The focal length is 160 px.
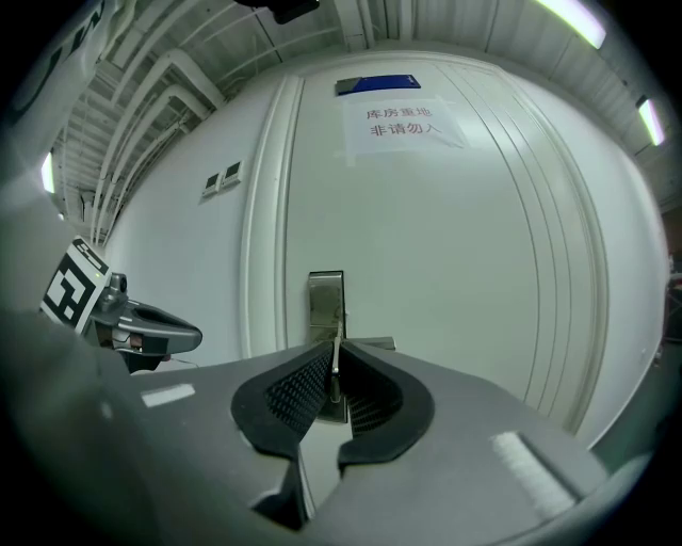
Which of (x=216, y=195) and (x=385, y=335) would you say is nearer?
(x=385, y=335)

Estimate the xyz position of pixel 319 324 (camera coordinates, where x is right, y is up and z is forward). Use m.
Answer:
(-0.041, -0.104, 0.292)

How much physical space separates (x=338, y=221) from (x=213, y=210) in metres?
0.423

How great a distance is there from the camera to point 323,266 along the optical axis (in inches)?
12.31

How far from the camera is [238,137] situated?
454 millimetres

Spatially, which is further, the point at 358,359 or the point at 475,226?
the point at 475,226

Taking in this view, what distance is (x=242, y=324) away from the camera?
1.034 feet

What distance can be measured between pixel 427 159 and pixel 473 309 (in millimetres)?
327

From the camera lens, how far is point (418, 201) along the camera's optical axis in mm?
287

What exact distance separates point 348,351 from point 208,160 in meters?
0.853

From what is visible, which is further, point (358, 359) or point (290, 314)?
point (290, 314)

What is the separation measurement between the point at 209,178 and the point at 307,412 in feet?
2.403

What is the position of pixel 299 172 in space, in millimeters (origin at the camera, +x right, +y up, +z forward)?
(-100, 238, 353)

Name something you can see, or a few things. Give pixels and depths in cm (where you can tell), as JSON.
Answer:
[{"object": "lock plate", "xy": [327, 306], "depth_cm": 29.2}, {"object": "key", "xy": [336, 356]}]

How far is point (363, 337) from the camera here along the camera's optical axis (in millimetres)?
281

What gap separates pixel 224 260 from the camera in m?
0.379

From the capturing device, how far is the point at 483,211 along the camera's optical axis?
25.6cm

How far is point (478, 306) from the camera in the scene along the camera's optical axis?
24.3cm
